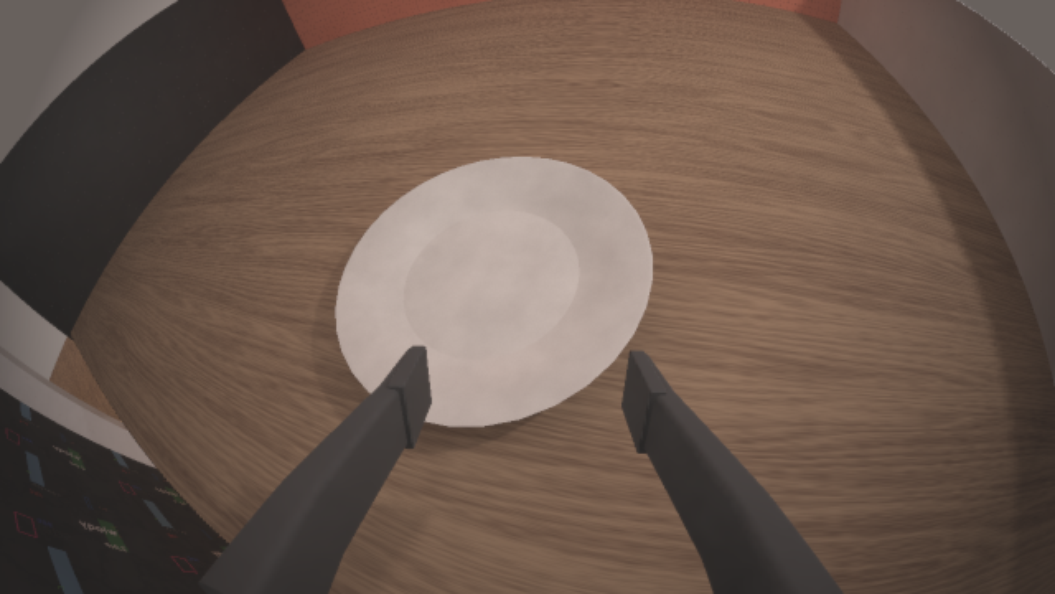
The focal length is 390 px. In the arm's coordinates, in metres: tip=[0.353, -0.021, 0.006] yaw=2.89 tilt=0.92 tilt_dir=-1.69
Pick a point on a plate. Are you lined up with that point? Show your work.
Plate: pixel (497, 287)
Going straight down, the gripper lands at: (553, 434)
Error right in the image ≈ -0.041 m
Error up in the image ≈ 0.109 m
Image right, in the arm's axes = (cos(yaw), sin(yaw)) = (cos(2.89), sin(2.89)) = (-0.969, 0.249)
Image up, in the arm's axes = (-sin(yaw), cos(yaw)) = (-0.249, -0.969)
Move = error right · image right + error up · image up = -0.041 · (-0.969, 0.249) + 0.109 · (-0.249, -0.969) = (0.013, -0.116) m
Goal = tip + move = (0.353, -0.021) + (0.013, -0.116) = (0.366, -0.137) m
Length of the move = √(0.013² + (-0.116)²) = 0.117 m
Lined up (within 0.02 m)? 0.117 ≥ 0.02, so no
